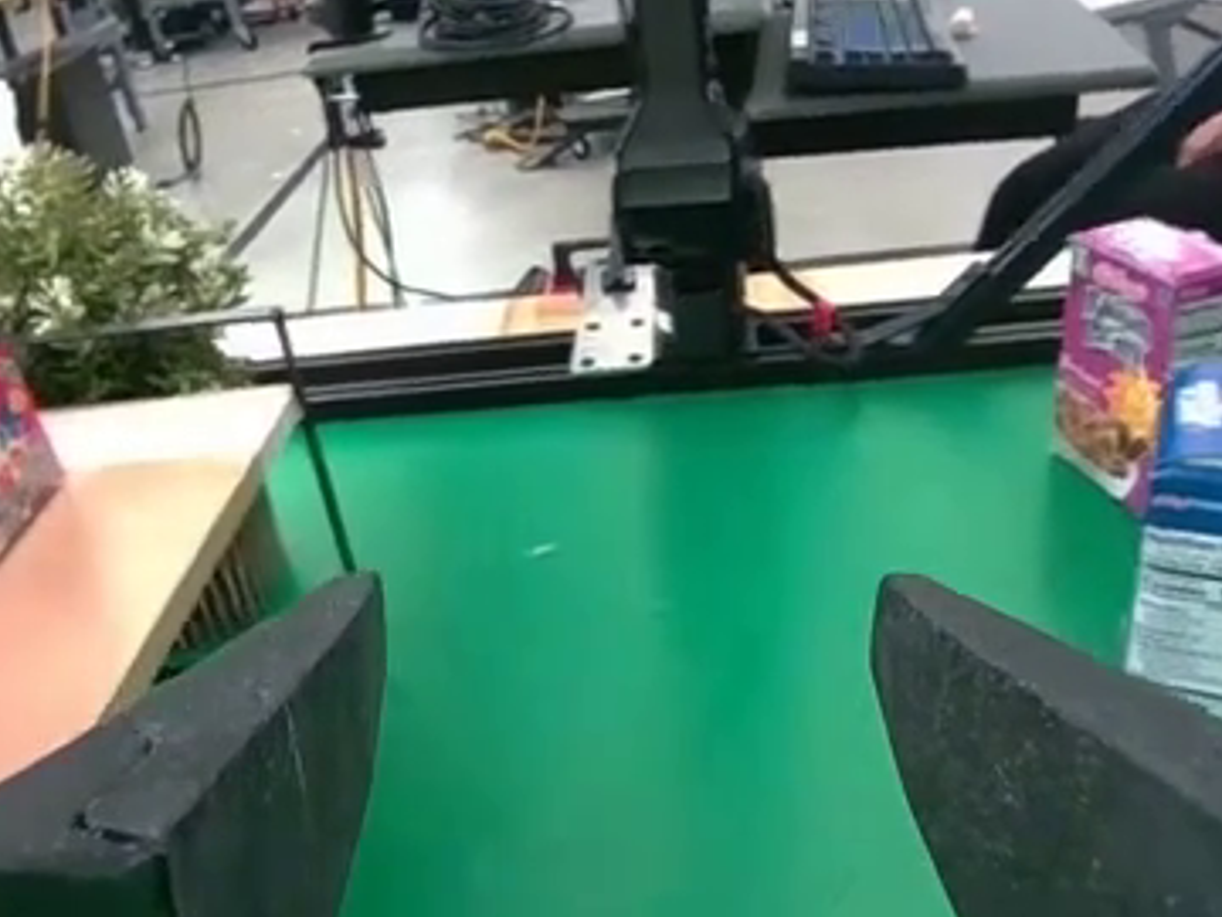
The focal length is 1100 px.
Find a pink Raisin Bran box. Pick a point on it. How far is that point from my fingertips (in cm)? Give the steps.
Where the fingertips would meet: pixel (634, 620), depth ≈ 11.0 cm
Pink Raisin Bran box: pixel (1159, 293), depth ≈ 46.7 cm
Forward = object depth - fingertip depth = 46.7 - 11.0 = 35.7 cm
Right of the fingertips ≈ 25.7 cm
Down from the fingertips ≈ -7.6 cm
Distance = √(forward² + right² + down²) = √(35.7² + 25.7² + (-7.6)²) = 44.6 cm
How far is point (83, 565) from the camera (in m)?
0.344
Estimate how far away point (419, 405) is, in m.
0.709
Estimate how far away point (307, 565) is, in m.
0.581
